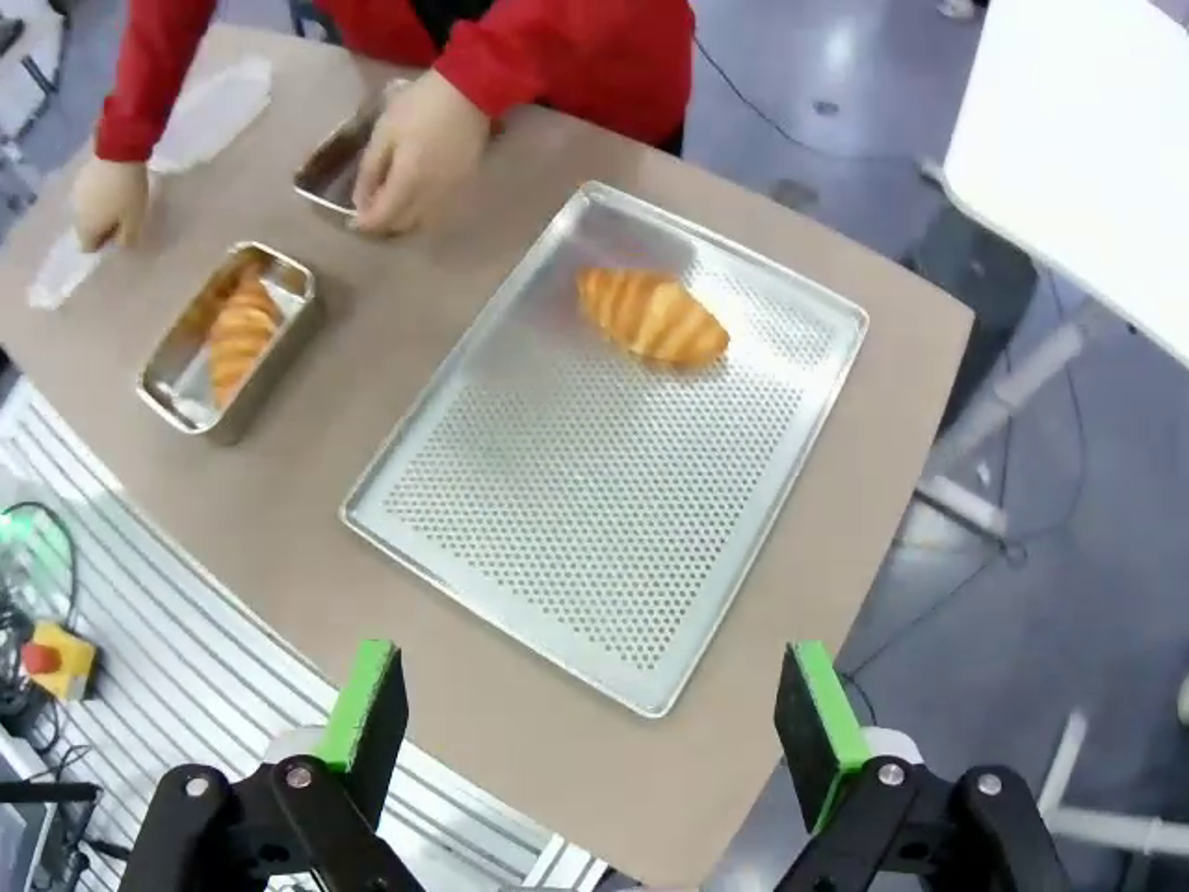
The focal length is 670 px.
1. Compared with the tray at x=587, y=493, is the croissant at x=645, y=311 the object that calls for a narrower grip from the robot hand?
Yes
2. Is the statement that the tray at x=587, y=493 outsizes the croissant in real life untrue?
No
